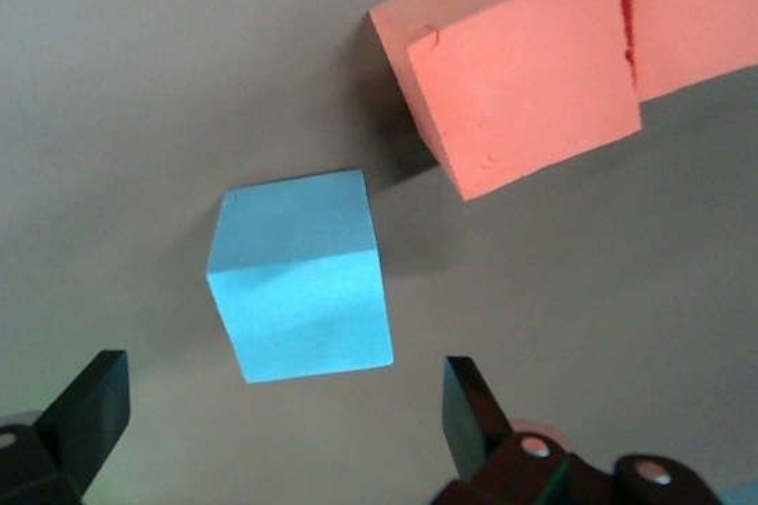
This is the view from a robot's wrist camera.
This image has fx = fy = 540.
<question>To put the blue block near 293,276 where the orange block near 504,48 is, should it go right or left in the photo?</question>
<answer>right</answer>
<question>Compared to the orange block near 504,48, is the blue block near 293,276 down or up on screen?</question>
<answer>down</answer>
